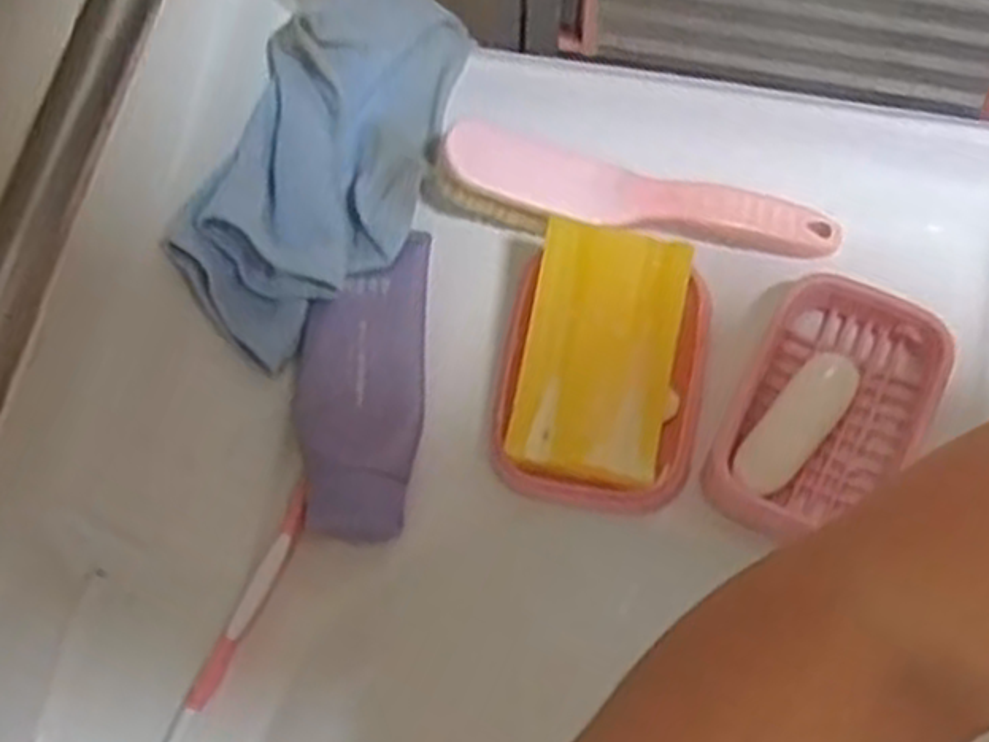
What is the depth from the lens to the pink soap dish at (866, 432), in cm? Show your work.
Edges: (887, 292), (771, 539)
Real size across the line of sight ≈ 12.8 cm
Apparent size = √((887 − 771)² + (539 − 292)²) = 273 px
Focal length ≈ 1140 px
Distance from the camera = focal length × real size ÷ apparent size = 1140 × 12.8 ÷ 273 = 53.5 cm
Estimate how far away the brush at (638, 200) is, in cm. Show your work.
Edges: (438, 151), (836, 252)
Real size across the line of sight ≈ 19.6 cm
Apparent size = √((836 − 438)² + (252 − 151)²) = 411 px
Distance from the camera = focal length × real size ÷ apparent size = 1140 × 19.6 ÷ 411 = 54.4 cm
